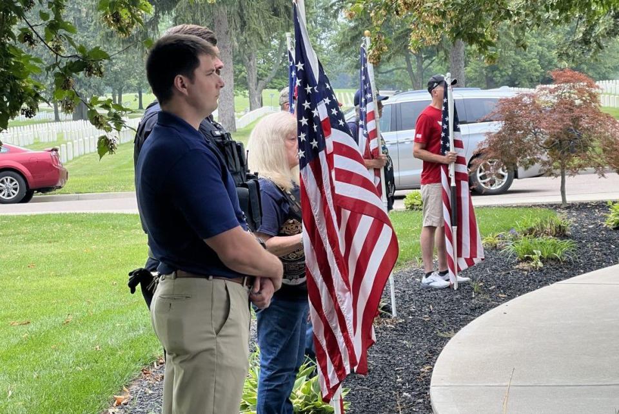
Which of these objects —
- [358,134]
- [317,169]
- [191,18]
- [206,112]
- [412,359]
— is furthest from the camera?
[191,18]

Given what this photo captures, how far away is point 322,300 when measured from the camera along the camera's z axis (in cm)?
375

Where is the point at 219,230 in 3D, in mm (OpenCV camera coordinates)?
(-318, 84, 2689)

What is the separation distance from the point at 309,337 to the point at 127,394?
50.4 inches

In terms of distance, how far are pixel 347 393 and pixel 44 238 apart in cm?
936

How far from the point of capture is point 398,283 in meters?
7.84

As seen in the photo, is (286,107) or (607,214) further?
(607,214)

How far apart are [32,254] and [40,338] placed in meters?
5.12

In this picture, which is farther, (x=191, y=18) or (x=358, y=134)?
(x=191, y=18)

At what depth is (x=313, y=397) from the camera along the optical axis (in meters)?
4.45

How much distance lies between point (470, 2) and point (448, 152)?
1.44 meters

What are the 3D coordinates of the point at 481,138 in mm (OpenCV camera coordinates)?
(3385, -1346, 14992)

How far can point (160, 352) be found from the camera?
5.86m

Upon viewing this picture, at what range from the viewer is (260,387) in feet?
12.6

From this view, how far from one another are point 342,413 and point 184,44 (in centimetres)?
213

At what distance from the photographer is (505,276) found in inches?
311

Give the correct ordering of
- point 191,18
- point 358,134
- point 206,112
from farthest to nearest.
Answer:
point 191,18, point 358,134, point 206,112

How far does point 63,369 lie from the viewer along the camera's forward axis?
18.2 feet

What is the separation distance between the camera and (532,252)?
8.38m

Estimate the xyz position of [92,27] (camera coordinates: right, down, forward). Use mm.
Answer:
(-9461, -7844, 33188)

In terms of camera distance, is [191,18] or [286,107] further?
[191,18]

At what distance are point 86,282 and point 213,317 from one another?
6622 millimetres

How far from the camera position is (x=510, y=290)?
7414mm
